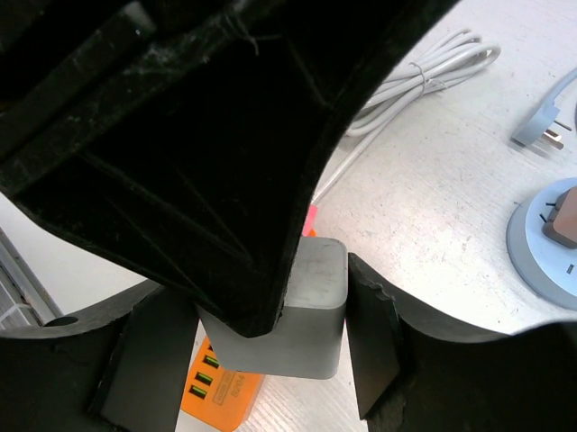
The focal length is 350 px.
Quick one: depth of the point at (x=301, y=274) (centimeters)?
12.1cm
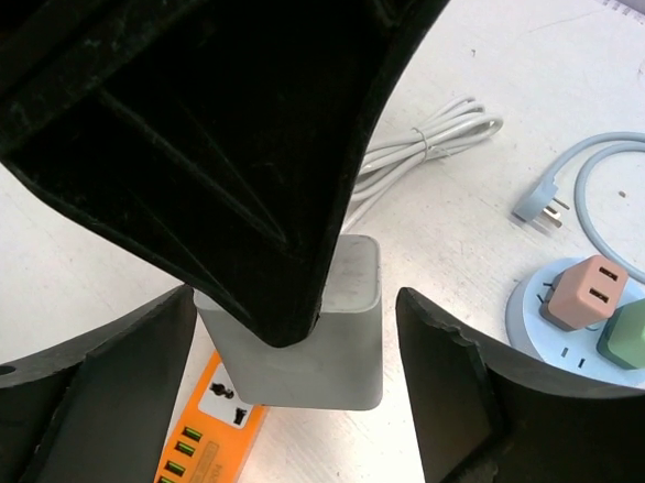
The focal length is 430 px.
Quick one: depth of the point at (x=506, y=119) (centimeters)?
43.1cm
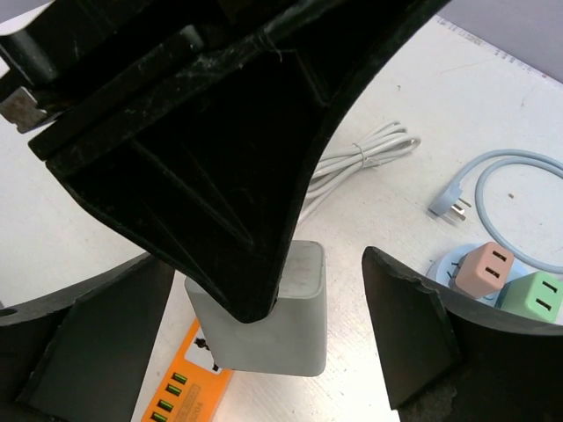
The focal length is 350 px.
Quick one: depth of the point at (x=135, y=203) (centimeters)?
9.5cm
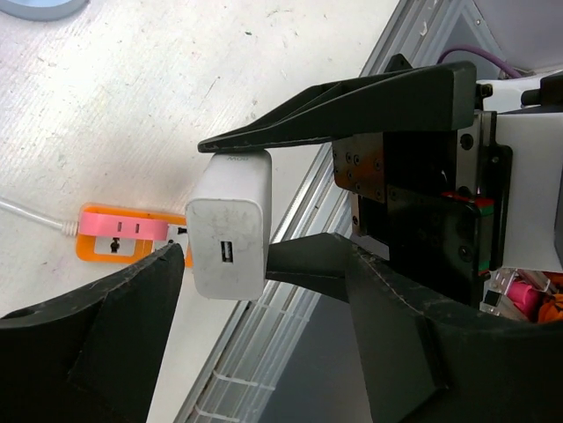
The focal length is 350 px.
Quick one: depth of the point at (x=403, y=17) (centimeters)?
49.6cm
